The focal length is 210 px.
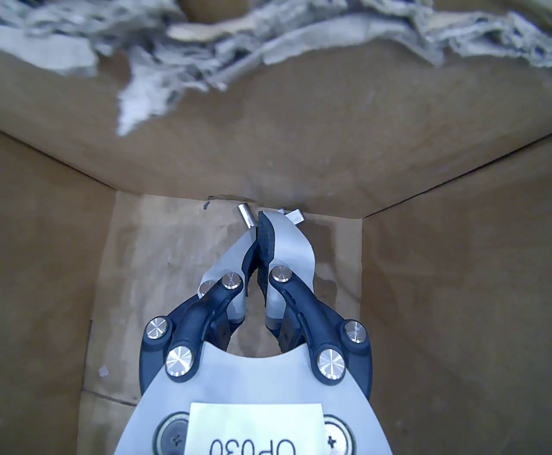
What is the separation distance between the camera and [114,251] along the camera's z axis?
0.594 feet

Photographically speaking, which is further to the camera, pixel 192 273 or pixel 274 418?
pixel 192 273

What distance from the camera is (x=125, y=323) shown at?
0.170m

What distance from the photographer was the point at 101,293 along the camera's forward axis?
0.175 m

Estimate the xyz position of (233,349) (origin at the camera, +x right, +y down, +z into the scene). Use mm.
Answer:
(-21, 103, 168)

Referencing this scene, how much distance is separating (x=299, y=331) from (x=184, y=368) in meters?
0.039

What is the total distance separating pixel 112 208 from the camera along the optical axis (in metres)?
0.189

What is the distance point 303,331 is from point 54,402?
0.209 meters

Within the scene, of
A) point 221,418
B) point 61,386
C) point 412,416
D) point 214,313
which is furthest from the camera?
point 61,386

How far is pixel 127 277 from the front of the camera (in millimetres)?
176

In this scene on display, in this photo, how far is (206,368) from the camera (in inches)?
2.56

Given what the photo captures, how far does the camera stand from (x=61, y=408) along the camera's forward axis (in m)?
0.149

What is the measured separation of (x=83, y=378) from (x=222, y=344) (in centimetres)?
17.4

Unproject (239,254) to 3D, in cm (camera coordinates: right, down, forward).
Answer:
(-1.0, 1.6, 10.5)

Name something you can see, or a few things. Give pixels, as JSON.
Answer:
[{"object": "box", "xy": [302, 142]}]

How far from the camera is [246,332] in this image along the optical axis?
0.169 meters

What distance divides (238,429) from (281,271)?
0.163 ft

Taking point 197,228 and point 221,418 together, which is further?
point 197,228
